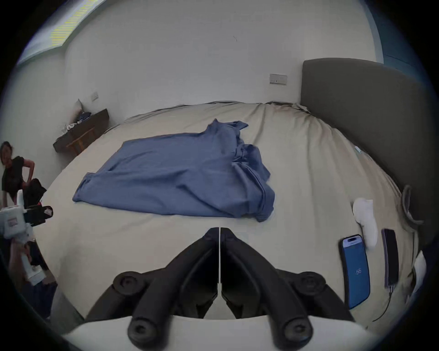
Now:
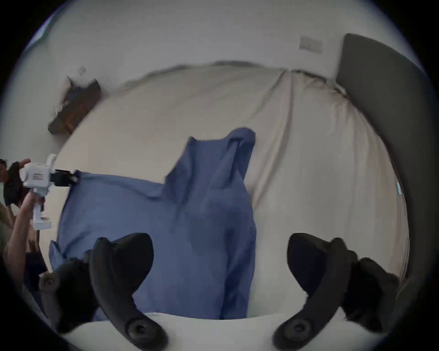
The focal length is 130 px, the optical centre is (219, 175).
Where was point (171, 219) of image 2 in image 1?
[204, 159]
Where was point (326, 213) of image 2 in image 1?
[291, 152]
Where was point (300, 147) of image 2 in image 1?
[269, 133]
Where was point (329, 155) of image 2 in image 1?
[288, 134]
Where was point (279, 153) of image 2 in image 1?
[257, 135]
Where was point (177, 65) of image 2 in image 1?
[180, 104]
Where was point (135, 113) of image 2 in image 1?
[159, 128]
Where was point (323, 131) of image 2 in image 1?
[284, 127]
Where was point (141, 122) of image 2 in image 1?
[167, 131]
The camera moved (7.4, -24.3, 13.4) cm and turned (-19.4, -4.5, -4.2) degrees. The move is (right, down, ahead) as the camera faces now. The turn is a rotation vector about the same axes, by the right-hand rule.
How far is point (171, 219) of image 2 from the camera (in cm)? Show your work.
Same point in image 1: (204, 159)
Lens distortion: small
Without the rotation = (204, 159) rotated by (19.4, 4.5, 4.2) degrees = (216, 110)
Parallax in y = 110 - 219 = -109 px
Pixels from centre = 110 - 175 = -65 px
Depth = (focal length * move down - pixels from centre * move ahead) / parallax = (130 * (-24.3) - (-65) * 13.4) / (-109) = (-3159 - (-871)) / (-109) = -2288 / (-109) = 21.0 cm
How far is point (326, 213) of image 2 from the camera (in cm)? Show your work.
Same point in image 1: (291, 152)
Lens distortion: too large to triangulate
Depth: about 17.8 cm
